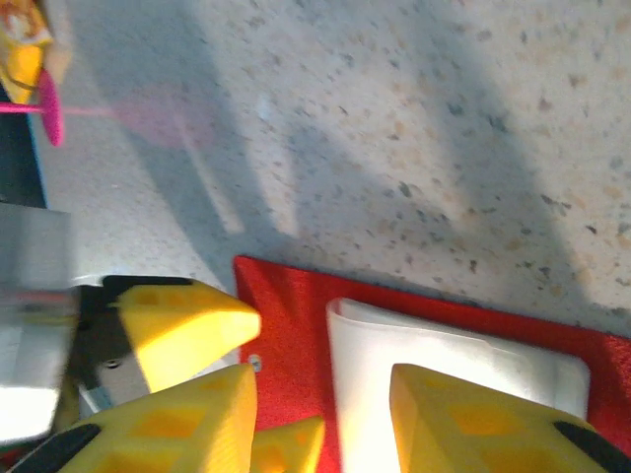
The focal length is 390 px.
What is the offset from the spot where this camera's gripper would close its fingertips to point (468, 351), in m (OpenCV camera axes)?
(0.041, -0.004, 0.014)

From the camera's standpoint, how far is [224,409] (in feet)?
0.23

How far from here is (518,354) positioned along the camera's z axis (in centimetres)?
9.8

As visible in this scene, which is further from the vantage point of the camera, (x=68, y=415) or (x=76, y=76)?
(x=76, y=76)

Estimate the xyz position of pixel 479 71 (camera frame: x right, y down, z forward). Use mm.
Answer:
(40, -42, 95)

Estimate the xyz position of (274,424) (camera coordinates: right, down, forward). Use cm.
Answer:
(-2.1, 9.3, 19.4)

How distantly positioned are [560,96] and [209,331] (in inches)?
6.01

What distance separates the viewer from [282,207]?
0.16 meters

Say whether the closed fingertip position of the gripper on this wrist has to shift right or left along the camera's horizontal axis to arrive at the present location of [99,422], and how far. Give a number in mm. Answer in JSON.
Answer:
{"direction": "left", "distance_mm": 39}

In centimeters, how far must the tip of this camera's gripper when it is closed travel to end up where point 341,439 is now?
7.7

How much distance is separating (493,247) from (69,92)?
0.37m

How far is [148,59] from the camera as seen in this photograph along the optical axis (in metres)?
0.22

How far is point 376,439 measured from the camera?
0.447ft

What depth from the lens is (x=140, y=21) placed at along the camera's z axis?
0.706ft

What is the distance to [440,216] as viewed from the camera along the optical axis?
0.361ft

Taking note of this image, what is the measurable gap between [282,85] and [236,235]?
75 millimetres

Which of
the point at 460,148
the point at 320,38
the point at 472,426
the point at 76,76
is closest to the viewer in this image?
the point at 472,426

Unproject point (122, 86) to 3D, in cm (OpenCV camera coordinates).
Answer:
(-12.7, -10.1, 25.0)

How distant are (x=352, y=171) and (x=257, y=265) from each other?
0.07 metres

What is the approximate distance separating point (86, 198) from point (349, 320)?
1.079ft

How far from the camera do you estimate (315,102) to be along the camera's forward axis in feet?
0.44

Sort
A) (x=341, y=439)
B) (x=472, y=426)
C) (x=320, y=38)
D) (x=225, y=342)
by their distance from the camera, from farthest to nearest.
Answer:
(x=225, y=342)
(x=341, y=439)
(x=320, y=38)
(x=472, y=426)

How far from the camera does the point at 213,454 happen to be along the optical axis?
6.1 cm

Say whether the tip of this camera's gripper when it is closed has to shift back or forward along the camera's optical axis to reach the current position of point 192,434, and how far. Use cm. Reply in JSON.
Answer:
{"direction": "back", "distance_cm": 3.1}

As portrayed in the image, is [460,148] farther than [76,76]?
No

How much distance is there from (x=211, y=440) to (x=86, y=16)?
1.051ft

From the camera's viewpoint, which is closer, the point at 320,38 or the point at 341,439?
the point at 320,38
